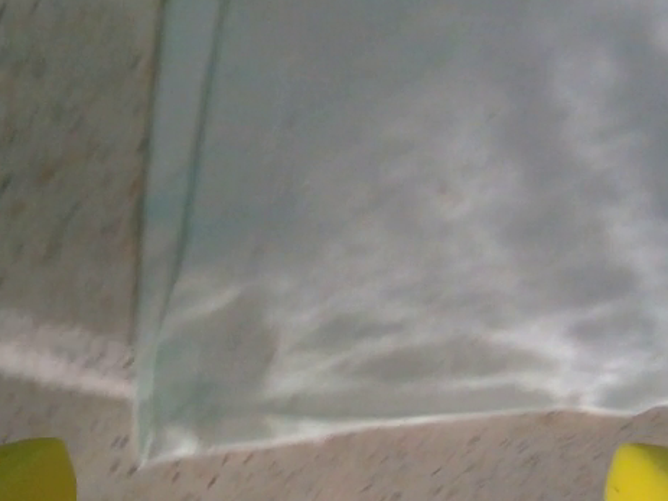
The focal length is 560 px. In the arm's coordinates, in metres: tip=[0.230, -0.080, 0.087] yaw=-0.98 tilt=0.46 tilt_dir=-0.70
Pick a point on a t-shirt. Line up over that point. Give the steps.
T-shirt: at (446, 207)
Where the gripper would land: (221, 298)
Offset right in the picture ≈ 0.074 m
Offset up in the picture ≈ 0.019 m
Picture right, in the arm's axes = (cos(yaw), sin(yaw)) = (cos(-0.98), sin(-0.98)) = (0.557, -0.830)
Picture up, in the arm's axes = (-sin(yaw), cos(yaw)) = (0.830, 0.557)
Move = offset right × picture right + offset up × picture up = 0.074 × (0.557, -0.830) + 0.019 × (0.830, 0.557) = (0.057, -0.051) m
Target = tip + move = (0.230, -0.080) + (0.057, -0.051) = (0.287, -0.131) m
Distance to move = √(0.057² + (-0.051)²) = 0.076 m
Already lined up (within 0.02 m)? 0.076 ≥ 0.02, so no
